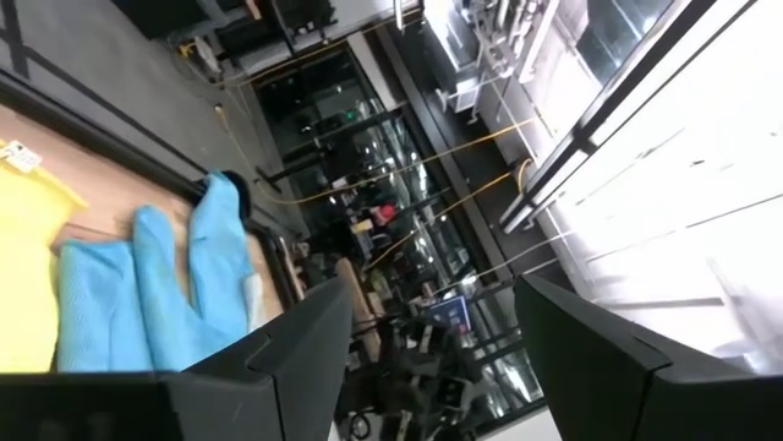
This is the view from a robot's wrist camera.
### Tool tip moves 0.3 meters along its heading. Still short of the white tag at pixel (20,157) afterwards? Reply YES or NO.
NO

### Find the gripper displacement, left-right and up-down in the camera view, that aligns it with the white tag at pixel (20,157).
0.291 meters left, 0.002 meters up

